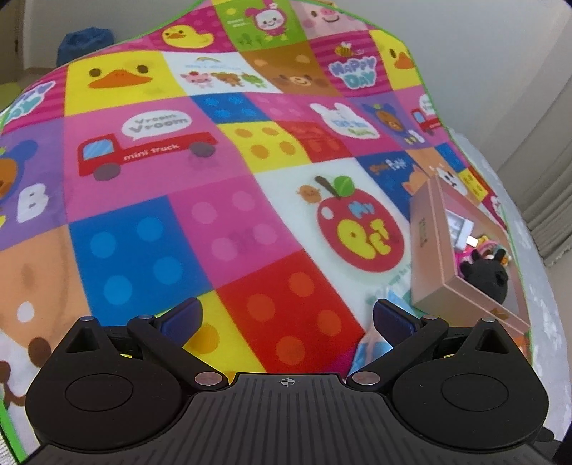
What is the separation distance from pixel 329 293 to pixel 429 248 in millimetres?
140

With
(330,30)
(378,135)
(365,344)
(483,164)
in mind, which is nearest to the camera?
(365,344)

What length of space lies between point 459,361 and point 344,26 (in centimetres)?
78.6

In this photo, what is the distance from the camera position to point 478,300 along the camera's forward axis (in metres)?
0.228

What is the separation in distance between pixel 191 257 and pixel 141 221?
5.5cm

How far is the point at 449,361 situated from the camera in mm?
60

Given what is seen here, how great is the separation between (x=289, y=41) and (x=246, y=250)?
0.599 m

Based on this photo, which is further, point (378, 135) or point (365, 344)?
point (378, 135)

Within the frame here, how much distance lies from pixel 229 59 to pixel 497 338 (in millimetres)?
621

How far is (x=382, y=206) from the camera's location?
35.1 centimetres

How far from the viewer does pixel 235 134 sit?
0.310 m

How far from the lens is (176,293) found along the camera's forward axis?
18.2 cm

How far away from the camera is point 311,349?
19.6 centimetres

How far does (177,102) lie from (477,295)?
44.7 cm

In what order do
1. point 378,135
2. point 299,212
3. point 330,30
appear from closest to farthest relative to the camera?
point 299,212
point 378,135
point 330,30

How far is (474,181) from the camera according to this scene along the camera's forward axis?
0.609 meters

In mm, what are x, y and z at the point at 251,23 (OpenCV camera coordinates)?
(-92, -540, 519)

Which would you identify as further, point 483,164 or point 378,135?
point 483,164

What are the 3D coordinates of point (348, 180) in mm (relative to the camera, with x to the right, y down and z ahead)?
(84, -74, 353)

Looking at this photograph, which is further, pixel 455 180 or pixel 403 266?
pixel 455 180

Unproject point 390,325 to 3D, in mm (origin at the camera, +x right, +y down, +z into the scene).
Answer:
(49, 43, 116)

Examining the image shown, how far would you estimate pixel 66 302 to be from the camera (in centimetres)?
13.8

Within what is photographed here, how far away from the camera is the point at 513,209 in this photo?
0.727m
